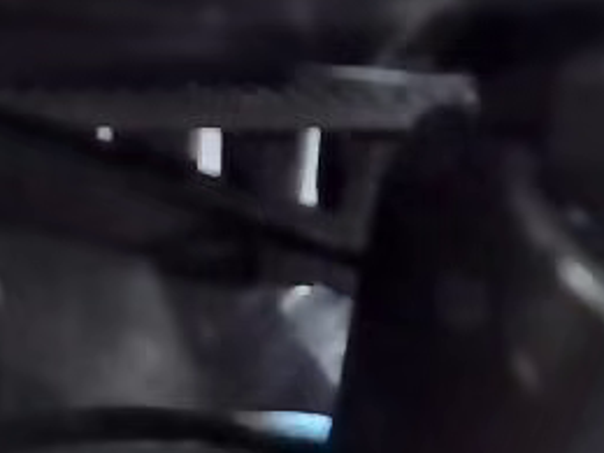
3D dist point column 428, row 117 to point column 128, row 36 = 1.1 in.
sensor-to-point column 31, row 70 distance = 2.3 in.
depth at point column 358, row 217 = 3.5 in.
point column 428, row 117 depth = 2.5 in.
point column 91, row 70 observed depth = 2.3 in.
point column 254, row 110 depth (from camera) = 2.7 in.
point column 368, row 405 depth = 2.5 in.
